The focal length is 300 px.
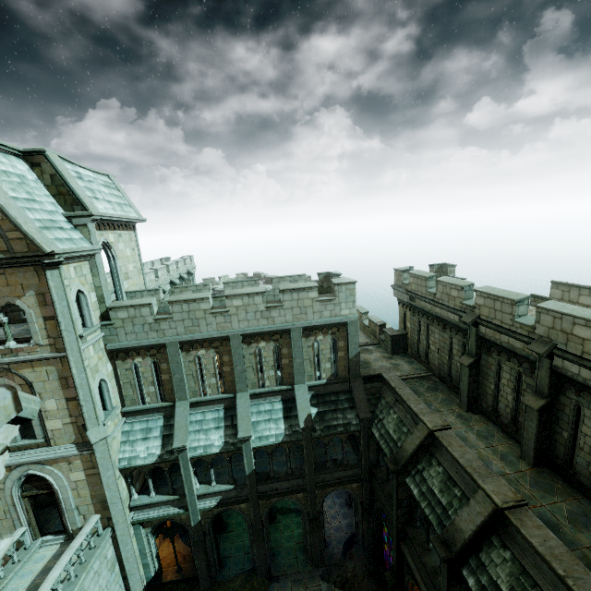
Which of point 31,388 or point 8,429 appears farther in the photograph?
point 31,388

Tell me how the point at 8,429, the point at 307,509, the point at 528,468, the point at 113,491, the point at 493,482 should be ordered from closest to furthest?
1. the point at 8,429
2. the point at 493,482
3. the point at 528,468
4. the point at 113,491
5. the point at 307,509

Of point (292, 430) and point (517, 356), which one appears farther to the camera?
point (292, 430)

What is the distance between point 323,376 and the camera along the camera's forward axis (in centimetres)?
1691

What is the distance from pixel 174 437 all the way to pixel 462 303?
15.7 m

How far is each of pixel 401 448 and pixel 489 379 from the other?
16.7 feet

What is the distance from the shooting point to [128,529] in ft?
47.2

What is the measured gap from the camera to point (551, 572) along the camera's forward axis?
7.55 metres

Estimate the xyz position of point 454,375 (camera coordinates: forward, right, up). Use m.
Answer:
(15.85, 8.54, -4.28)

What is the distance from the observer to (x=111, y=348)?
14.8m

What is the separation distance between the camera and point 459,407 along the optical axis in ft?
48.1

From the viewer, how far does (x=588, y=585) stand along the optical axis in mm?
6859

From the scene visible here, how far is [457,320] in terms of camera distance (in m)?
14.8

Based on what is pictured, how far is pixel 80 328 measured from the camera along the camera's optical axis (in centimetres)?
1298

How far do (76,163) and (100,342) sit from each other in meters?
9.26

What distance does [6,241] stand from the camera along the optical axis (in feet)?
35.6

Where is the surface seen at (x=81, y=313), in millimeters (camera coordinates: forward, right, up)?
(13688, -9902, -834)

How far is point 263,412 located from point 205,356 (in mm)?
4432

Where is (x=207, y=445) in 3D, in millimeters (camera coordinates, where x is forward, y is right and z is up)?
(15438, -4607, -7839)

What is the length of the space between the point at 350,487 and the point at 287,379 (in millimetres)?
7343

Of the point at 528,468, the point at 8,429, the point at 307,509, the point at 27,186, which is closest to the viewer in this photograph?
the point at 8,429

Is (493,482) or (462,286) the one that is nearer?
(493,482)

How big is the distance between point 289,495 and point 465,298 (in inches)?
554
